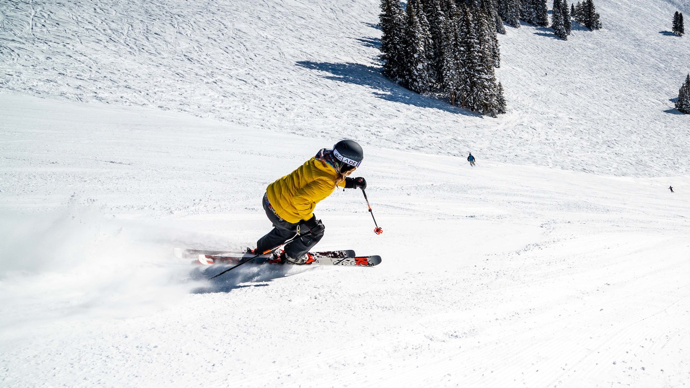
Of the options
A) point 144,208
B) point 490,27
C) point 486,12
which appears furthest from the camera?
point 486,12

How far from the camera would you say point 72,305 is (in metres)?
3.26

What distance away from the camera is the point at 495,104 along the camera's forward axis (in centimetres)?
3186

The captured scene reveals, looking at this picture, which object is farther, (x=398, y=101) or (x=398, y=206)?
(x=398, y=101)

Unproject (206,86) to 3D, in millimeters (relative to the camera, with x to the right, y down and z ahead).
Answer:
(-8424, -6549, 21312)

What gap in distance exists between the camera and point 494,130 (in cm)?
2792

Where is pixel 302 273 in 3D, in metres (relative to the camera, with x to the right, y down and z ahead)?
(-0.58, 1.07, 4.75)

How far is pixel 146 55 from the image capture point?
23.9 m

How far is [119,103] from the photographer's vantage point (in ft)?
50.3

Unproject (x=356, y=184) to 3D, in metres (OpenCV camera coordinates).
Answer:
(0.16, -0.13, 4.69)

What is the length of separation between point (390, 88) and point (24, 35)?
2593cm

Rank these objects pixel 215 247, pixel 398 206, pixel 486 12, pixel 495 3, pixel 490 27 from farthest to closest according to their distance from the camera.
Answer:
pixel 495 3 → pixel 486 12 → pixel 490 27 → pixel 398 206 → pixel 215 247

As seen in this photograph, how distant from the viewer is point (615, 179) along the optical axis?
67.2 ft

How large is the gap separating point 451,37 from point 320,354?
119 ft

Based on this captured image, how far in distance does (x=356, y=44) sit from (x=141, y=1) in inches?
887

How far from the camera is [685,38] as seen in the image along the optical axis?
7250 cm

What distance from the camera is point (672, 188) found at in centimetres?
1970

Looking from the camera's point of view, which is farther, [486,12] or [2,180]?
[486,12]

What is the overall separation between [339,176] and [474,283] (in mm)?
2292

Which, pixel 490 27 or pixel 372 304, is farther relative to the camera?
pixel 490 27

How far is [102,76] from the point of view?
18.3m

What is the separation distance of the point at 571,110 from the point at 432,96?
15.7 m

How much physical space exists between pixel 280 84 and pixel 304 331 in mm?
24411
